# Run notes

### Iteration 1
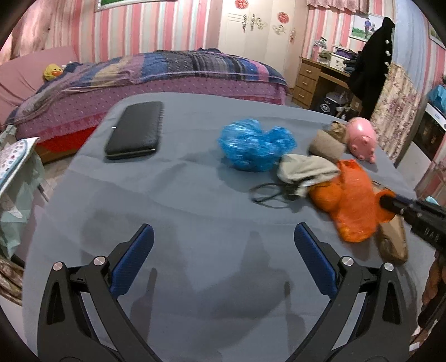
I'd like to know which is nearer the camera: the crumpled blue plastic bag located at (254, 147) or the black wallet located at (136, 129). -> The crumpled blue plastic bag
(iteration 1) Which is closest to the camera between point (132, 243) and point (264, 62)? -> Point (132, 243)

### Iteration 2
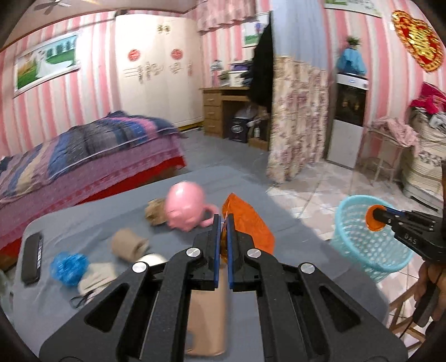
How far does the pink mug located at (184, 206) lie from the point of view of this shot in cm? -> 29.2 cm
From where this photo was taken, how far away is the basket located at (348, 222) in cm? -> 38.7 cm
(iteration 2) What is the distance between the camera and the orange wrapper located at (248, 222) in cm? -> 13.1 cm
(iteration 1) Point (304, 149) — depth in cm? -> 25.8 cm

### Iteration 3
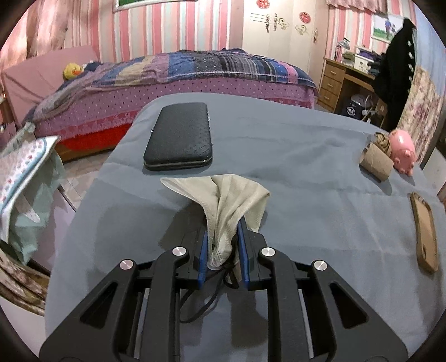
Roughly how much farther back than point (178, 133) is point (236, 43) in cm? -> 177.1 cm
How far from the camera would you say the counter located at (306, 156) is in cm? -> 20.9 cm
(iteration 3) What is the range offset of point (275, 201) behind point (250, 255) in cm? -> 8.3 cm
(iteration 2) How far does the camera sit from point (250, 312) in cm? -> 17.7 cm
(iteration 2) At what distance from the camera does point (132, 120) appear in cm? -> 122.1 cm
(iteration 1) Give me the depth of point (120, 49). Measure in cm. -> 175.7 cm
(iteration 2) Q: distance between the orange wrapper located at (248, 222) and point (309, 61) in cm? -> 136.7 cm
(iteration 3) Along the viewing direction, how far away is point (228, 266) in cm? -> 10.2 cm
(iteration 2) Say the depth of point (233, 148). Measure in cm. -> 206.4 cm
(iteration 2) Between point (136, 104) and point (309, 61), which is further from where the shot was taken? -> Point (136, 104)
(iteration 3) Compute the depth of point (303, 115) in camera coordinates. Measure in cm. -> 29.8 cm
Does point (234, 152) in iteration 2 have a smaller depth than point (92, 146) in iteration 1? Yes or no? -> No
